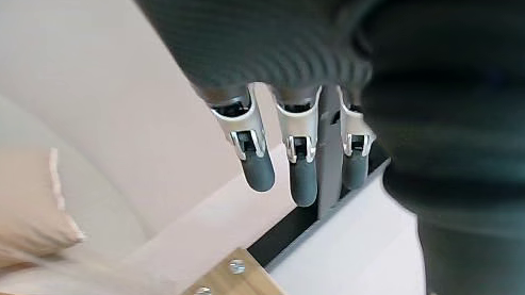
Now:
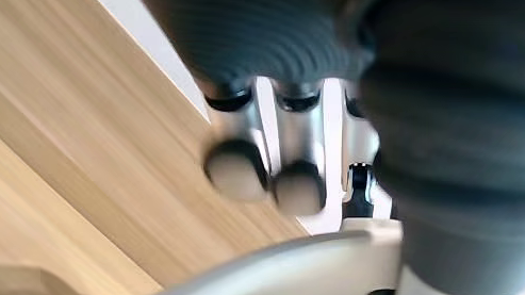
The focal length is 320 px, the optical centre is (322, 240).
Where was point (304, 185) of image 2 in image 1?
moved
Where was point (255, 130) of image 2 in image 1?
moved
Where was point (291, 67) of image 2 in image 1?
on the gripper
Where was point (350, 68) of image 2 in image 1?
on the gripper
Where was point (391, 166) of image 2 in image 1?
on the gripper
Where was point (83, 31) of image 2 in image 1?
out of view
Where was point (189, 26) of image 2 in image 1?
on the gripper
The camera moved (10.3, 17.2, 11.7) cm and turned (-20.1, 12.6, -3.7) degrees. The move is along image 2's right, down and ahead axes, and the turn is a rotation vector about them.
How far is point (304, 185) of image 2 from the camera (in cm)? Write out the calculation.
Same point in image 1: it moved, so can't triangulate
Depth by eye ≈ 10.6 cm
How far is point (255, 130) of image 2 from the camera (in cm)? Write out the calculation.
Same point in image 1: it moved, so can't triangulate
Depth by eye ≈ 9.8 cm
